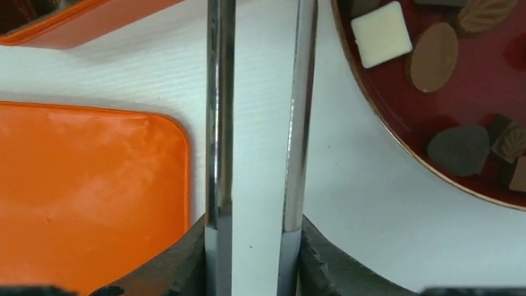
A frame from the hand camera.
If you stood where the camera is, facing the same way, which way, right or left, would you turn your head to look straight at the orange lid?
left

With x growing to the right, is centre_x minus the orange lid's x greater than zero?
yes

